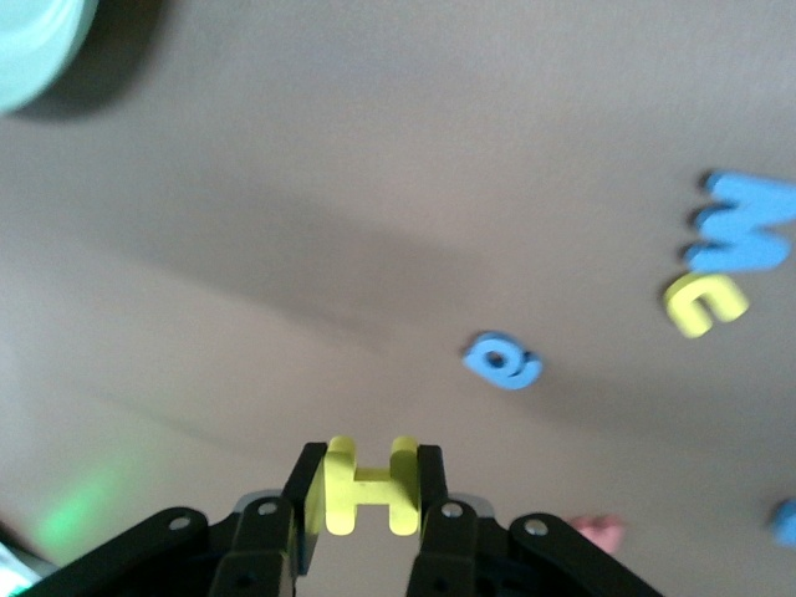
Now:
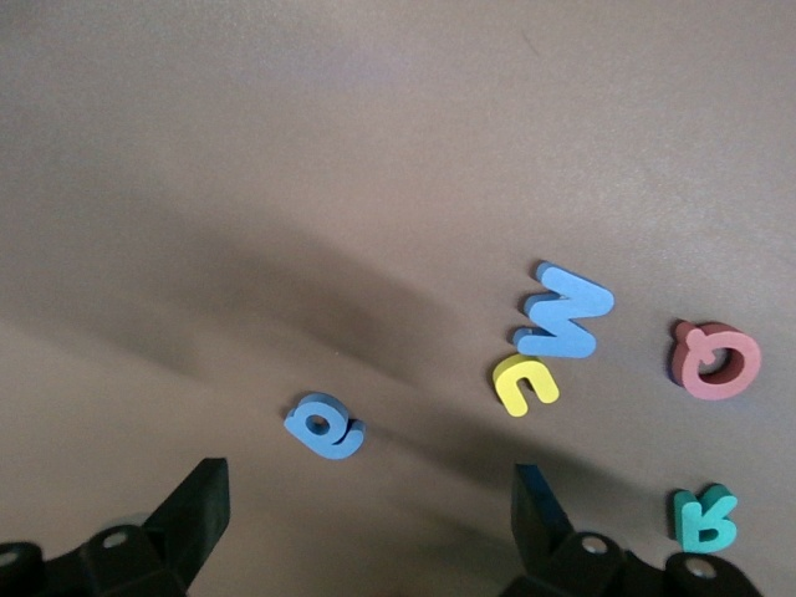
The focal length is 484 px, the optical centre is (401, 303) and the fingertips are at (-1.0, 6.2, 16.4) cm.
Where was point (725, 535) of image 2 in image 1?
out of view
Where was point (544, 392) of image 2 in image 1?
[727, 308]
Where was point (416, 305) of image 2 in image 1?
[575, 240]
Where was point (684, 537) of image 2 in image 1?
out of view
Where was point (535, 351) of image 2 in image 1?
[713, 267]
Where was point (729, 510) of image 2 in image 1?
out of view
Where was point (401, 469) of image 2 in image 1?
[578, 395]
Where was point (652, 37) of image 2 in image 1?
out of view
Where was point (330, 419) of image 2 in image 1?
[506, 354]
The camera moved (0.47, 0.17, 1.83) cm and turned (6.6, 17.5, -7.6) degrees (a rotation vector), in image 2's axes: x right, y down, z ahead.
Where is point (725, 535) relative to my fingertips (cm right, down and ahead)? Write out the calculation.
Same point in image 1: out of view, so can't triangulate
Depth ≈ 23.1 cm
Right of the camera ≈ 15.6 cm
Down from the camera ≈ 11.2 cm
From the fingertips = (right, down, depth) − fingertips = (15.6, 11.2, 23.1) − (-1.0, 6.2, 16.4) = (16.6, 5.0, 6.7) cm
Between the fingers? no
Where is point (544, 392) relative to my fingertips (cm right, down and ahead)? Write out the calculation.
Same point in image 1: (727, 308)
Lens distortion: small
Corrected for the turn = (727, 308) rotated by (-6.6, -17.5, 7.6) degrees = (540, 389)
Parallax in x = 540 − 544 = -4 px, too small to triangulate
Depth ≈ 20.4 cm
Right of the camera = (x − centre x) × depth / focal length = (544 − 401) × 20.4 / 484 = 6.0 cm
Down from the camera = (y − centre y) × depth / focal length = (392 − 303) × 20.4 / 484 = 3.8 cm
From the fingertips = (right, down, depth) − fingertips = (6.0, 3.8, 20.4) − (-1.0, 6.2, 16.4) = (7.0, -2.4, 4.0) cm
Between the fingers? no
